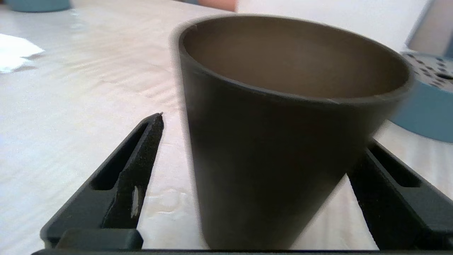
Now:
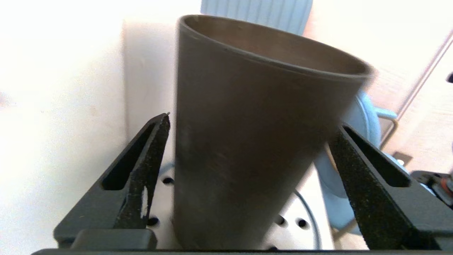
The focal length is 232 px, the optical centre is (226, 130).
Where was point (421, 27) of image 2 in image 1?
out of view
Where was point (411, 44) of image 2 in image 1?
out of view
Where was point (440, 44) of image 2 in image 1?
out of view
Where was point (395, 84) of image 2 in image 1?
out of view
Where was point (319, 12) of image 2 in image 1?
out of view
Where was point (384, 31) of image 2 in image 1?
out of view
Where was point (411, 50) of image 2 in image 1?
out of view
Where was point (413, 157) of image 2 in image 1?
out of view
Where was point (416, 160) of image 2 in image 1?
out of view
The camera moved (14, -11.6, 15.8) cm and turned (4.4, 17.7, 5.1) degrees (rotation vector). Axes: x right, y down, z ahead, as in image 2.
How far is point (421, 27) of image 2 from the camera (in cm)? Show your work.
Same point in image 1: out of view, so can't triangulate
Depth by eye ~ 98.0 cm
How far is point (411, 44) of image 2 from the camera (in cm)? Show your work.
Same point in image 1: out of view, so can't triangulate
Depth by eye ~ 101.6 cm
